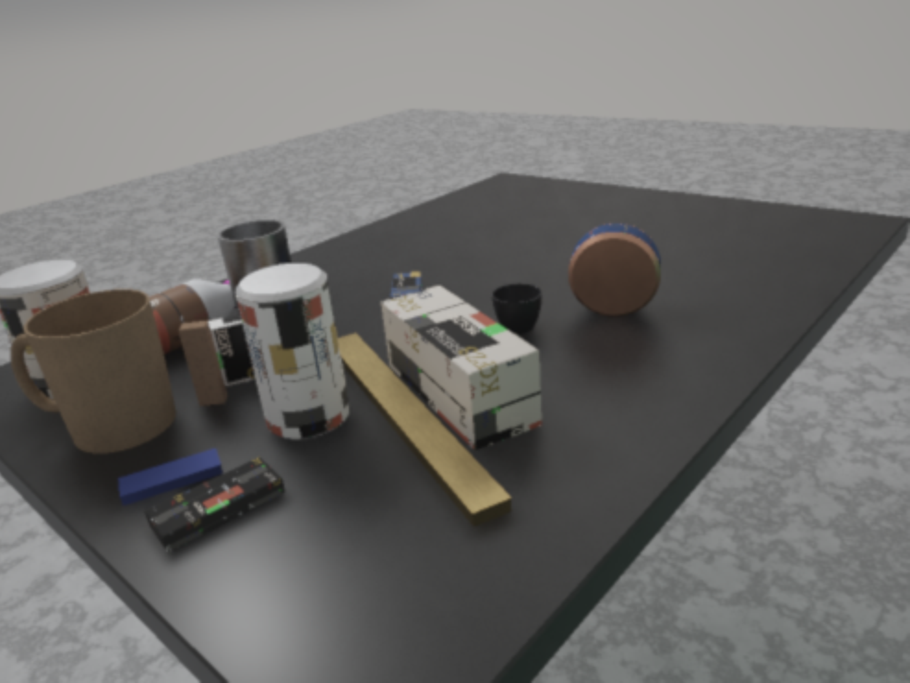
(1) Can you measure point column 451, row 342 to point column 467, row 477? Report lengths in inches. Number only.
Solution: 4.2
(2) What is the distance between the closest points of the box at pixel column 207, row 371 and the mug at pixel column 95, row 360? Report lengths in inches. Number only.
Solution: 0.6
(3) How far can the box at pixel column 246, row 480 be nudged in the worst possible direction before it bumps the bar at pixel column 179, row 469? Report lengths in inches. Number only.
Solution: 0.8
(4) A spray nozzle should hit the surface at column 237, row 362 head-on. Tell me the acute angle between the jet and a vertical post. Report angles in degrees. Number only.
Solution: 90
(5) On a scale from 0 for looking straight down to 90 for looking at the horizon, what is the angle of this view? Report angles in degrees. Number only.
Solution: 63
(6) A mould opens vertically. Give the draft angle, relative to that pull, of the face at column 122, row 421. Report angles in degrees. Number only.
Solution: 3
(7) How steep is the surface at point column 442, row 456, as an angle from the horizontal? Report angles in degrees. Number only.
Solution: 1
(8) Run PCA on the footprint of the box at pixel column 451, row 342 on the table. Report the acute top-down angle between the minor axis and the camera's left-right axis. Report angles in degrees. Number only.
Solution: 26
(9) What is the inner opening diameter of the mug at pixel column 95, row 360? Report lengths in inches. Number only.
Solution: 3.4
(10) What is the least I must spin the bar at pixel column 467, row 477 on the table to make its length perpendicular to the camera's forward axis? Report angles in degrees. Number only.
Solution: 63
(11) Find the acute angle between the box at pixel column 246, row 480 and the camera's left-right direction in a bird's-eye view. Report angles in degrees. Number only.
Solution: 40
